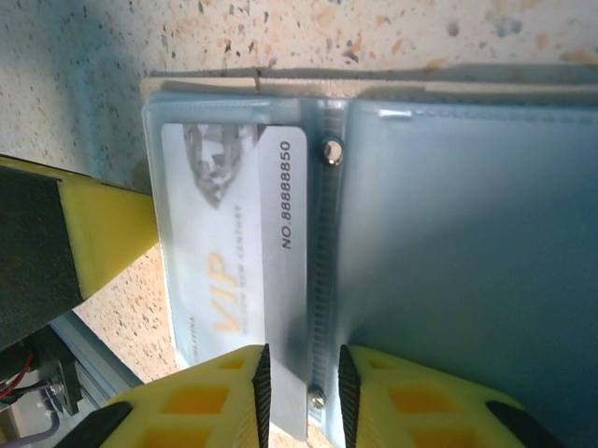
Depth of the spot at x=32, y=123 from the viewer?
215 mm.

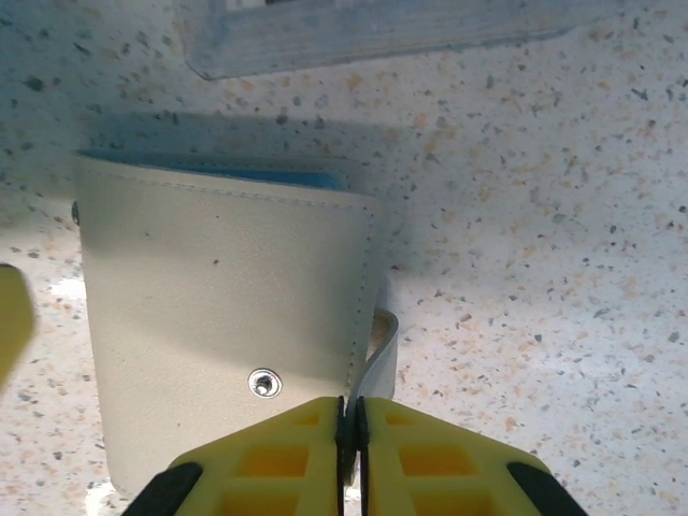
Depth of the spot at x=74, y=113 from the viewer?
109 mm.

